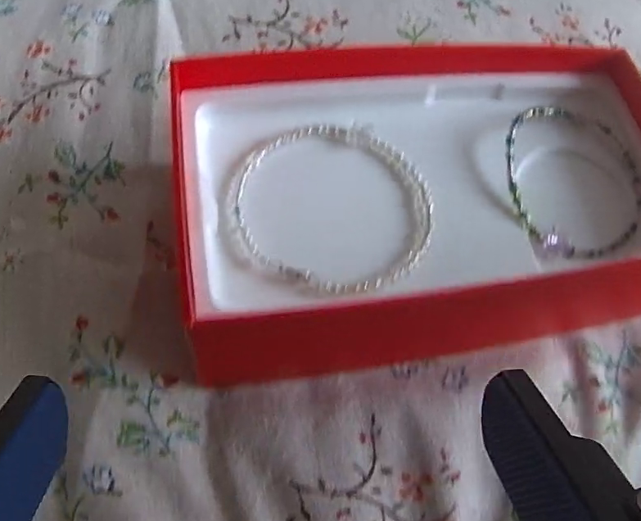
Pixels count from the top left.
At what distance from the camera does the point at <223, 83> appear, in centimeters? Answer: 19.6
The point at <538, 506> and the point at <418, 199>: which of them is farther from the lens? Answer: point at <418, 199>
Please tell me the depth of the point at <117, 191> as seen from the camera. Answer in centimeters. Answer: 22.2
